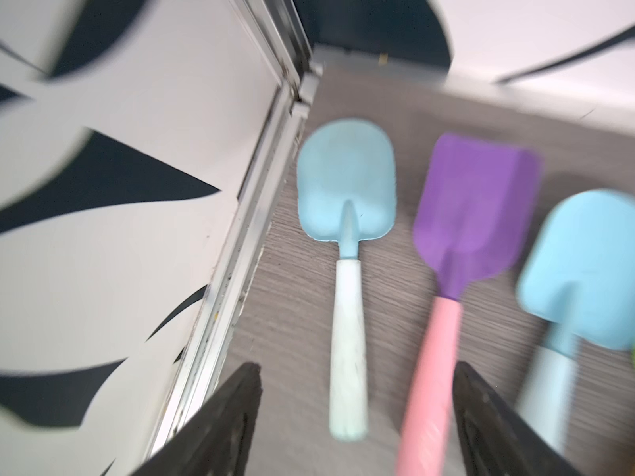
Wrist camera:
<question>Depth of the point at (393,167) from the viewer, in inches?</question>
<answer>~7.7 in.</answer>
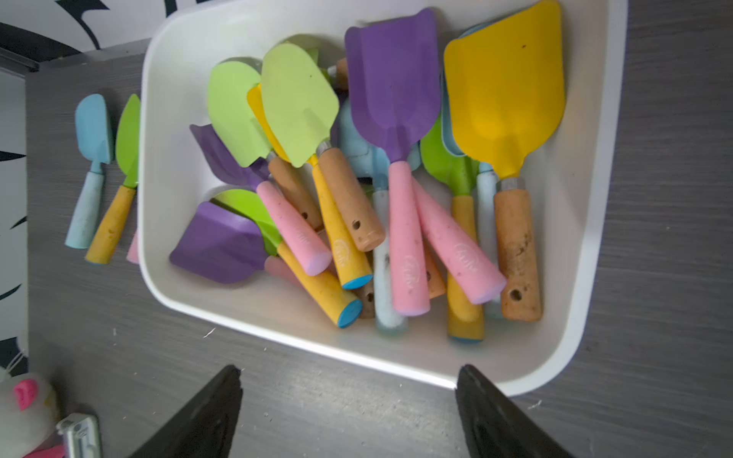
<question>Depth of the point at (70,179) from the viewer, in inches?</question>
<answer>~16.7 in.</answer>
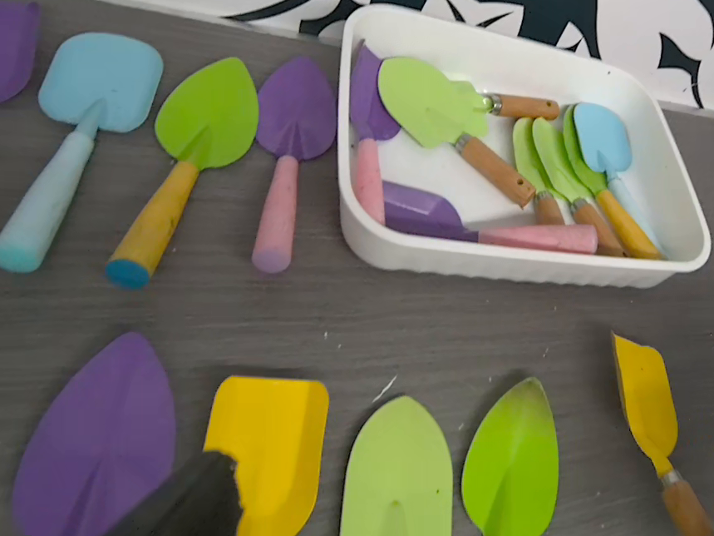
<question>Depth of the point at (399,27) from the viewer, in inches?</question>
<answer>~20.5 in.</answer>
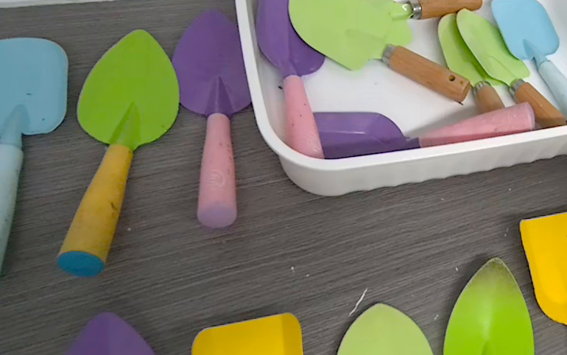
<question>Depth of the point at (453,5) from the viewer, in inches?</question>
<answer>~20.3 in.</answer>
